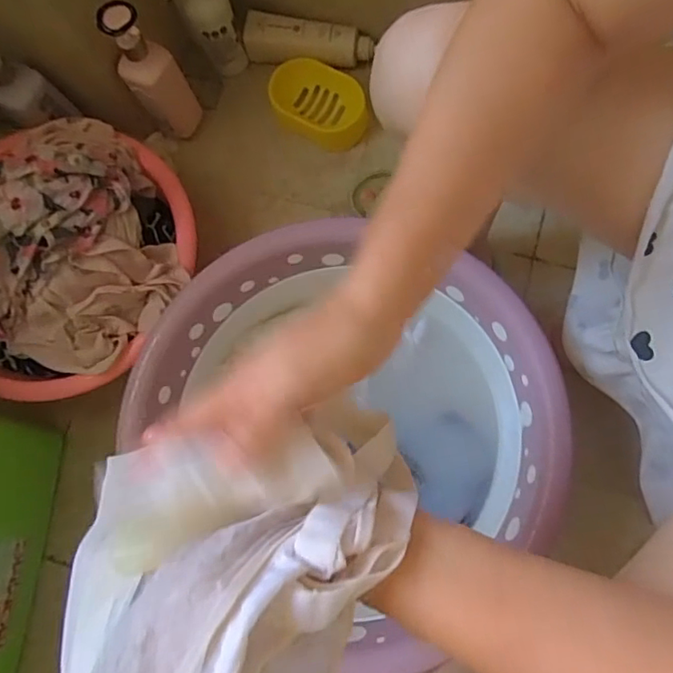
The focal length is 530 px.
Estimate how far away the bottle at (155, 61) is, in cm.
77.6
